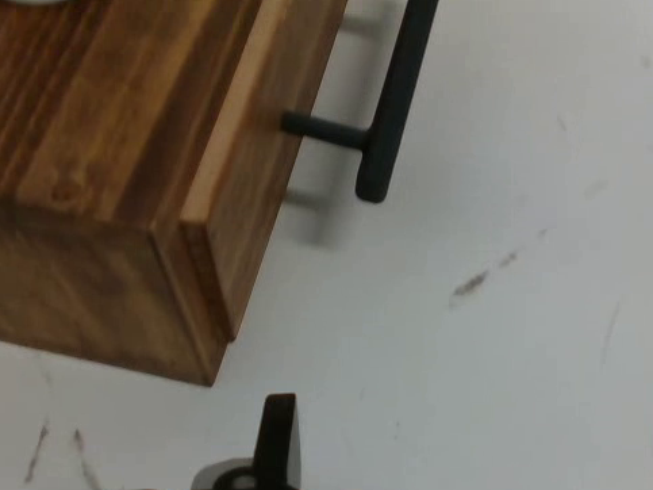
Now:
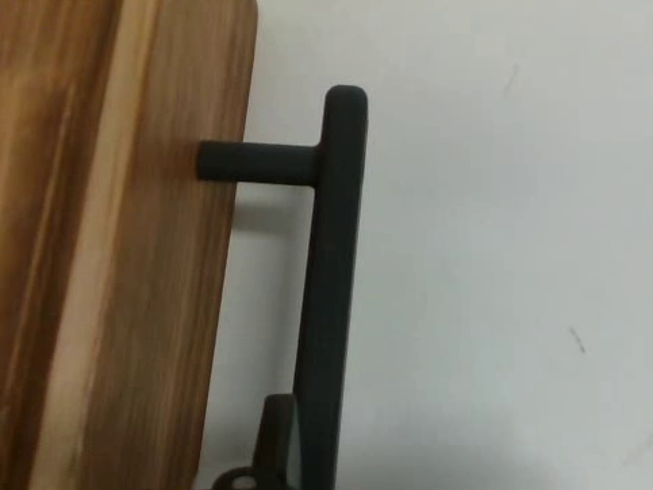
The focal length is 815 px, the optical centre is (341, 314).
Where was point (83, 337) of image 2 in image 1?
out of view
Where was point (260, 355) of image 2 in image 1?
[346, 101]
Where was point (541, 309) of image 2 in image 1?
[542, 105]
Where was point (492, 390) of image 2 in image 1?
[502, 145]
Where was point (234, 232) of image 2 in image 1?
[339, 29]
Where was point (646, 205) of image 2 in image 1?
[619, 59]
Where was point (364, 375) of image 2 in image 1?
[416, 124]
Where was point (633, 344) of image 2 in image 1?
[599, 133]
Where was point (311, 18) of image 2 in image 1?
out of view
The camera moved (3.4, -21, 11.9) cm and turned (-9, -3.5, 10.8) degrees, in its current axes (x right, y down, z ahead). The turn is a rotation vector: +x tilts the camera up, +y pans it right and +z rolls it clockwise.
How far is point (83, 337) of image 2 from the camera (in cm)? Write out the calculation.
Match in image 1: out of view, so can't triangulate
Depth by eye ≈ 20.5 cm
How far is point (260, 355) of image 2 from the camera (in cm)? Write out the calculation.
Match in image 1: (346, 101)
Lens distortion: small
With the camera's turn undone = (346, 101) rotated by (9, 3.5, -10.8) degrees = (342, -44)
Disparity in y = -44 − 355 = -399 px
Pixels from centre = -44 − 314 = -358 px
Depth = (focal length × move down − pixels from centre × move ahead) ÷ disparity = (815 × (-21) − (-358) × 11.9) ÷ (-399) = (-17115 − (-4260.2)) ÷ (-399) = -12854.8 ÷ (-399) = 32.2 cm
